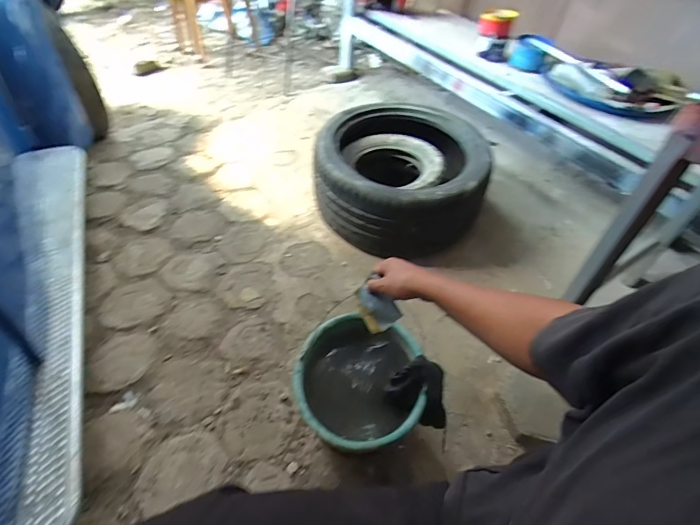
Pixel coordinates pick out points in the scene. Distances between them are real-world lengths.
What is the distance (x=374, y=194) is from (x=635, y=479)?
0.968 metres

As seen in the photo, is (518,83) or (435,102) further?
(435,102)

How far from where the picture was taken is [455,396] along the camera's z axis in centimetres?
100.2

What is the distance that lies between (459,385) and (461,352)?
110 millimetres

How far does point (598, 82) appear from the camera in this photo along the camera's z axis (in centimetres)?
122.7

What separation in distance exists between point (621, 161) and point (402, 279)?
895mm

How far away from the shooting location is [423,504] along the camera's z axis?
0.437 meters

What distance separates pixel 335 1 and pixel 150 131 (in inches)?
48.08

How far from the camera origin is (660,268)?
114.8 centimetres

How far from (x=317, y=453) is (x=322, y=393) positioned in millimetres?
175

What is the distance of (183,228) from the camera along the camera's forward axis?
138.0 cm

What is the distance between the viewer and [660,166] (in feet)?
2.034

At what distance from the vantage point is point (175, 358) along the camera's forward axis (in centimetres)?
104.6

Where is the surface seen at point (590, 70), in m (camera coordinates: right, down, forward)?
(0.791, -0.633, 1.249)

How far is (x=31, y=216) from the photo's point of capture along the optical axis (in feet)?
3.485

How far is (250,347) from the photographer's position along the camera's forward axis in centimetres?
105.9

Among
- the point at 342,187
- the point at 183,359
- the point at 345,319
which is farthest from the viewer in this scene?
the point at 342,187

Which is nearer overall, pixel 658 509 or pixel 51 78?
pixel 658 509

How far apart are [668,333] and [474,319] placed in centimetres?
35.3

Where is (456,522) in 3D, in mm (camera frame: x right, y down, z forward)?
(111, 272, 397)

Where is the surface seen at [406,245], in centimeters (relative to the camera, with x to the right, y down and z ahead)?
(18.1, -5.5, 122.5)

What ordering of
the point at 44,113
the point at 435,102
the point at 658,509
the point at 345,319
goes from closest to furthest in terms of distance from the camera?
the point at 658,509 → the point at 345,319 → the point at 44,113 → the point at 435,102

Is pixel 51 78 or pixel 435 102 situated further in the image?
pixel 435 102
